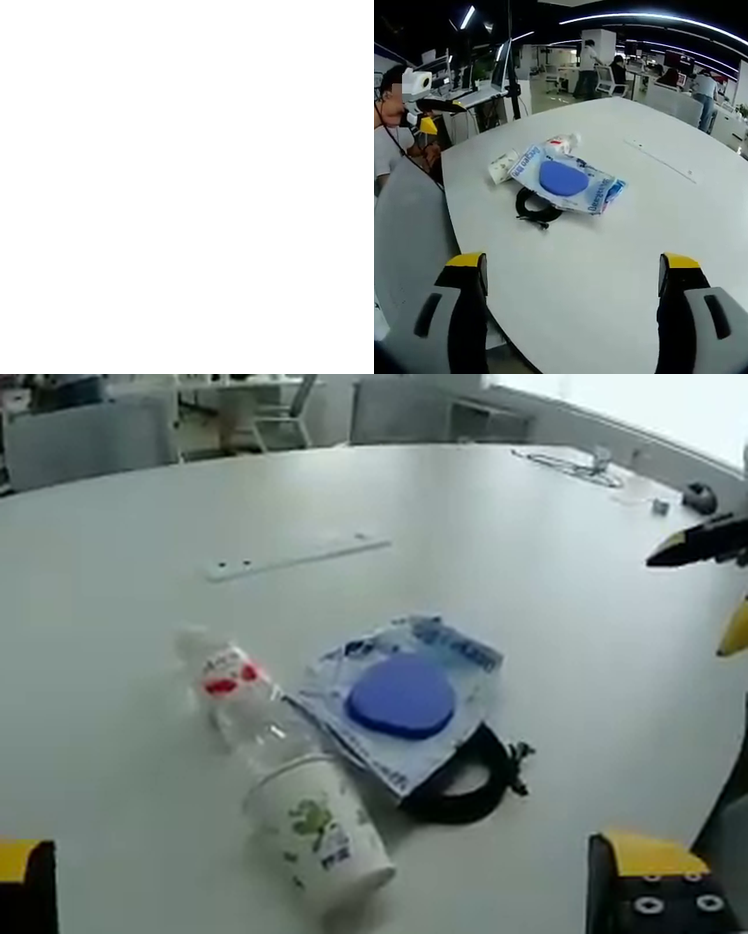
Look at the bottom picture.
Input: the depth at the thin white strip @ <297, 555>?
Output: 66.2 centimeters
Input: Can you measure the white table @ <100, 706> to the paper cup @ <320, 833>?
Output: 24.9 centimeters
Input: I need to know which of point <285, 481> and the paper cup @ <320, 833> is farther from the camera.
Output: Point <285, 481>
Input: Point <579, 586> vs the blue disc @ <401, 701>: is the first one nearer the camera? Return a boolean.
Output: False
